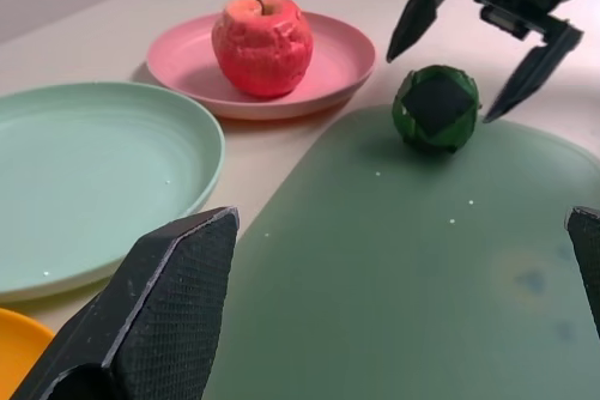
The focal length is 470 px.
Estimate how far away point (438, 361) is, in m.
0.208
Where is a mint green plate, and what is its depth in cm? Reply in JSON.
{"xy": [89, 165], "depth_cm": 30.2}
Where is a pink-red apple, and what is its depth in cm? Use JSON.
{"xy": [261, 34], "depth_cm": 33.9}
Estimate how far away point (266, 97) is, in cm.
37.4
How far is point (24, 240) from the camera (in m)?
0.251
